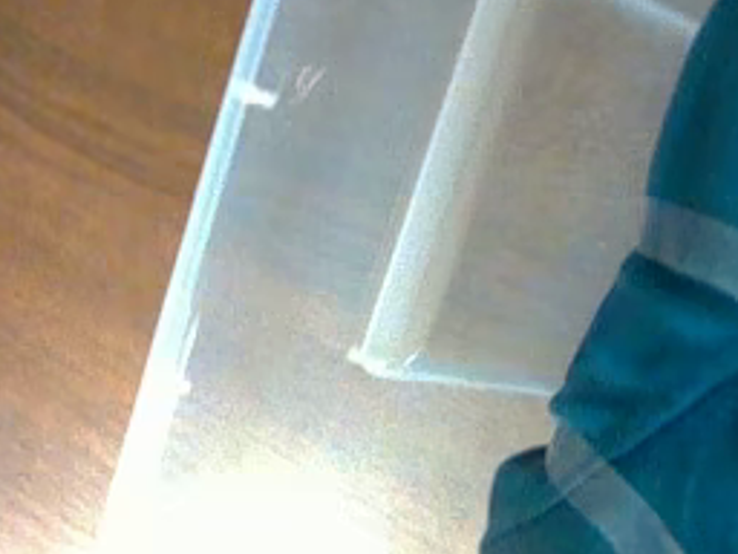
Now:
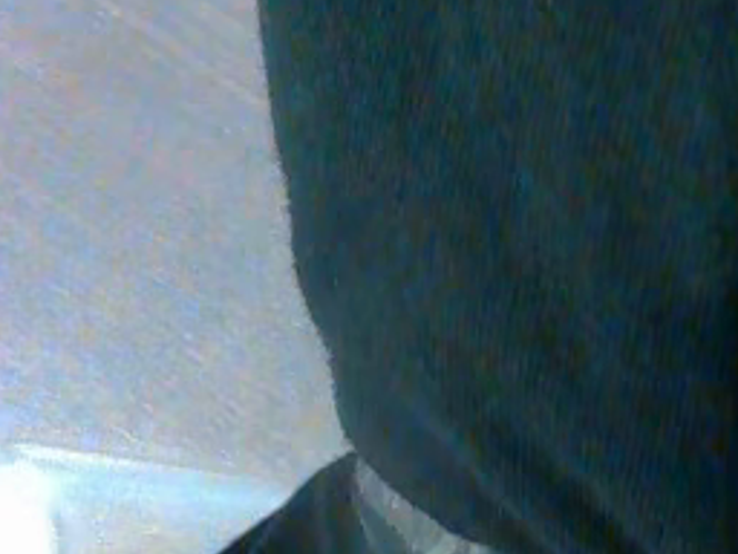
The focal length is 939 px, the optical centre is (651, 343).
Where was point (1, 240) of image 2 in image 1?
out of view
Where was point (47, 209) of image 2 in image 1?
out of view
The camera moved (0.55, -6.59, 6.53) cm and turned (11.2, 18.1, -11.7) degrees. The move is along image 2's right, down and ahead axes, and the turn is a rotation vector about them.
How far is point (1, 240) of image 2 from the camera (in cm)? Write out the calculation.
In image 1: out of view, so can't triangulate
Depth ≈ 22.3 cm
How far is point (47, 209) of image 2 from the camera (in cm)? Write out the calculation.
In image 1: out of view, so can't triangulate
Depth ≈ 22.4 cm
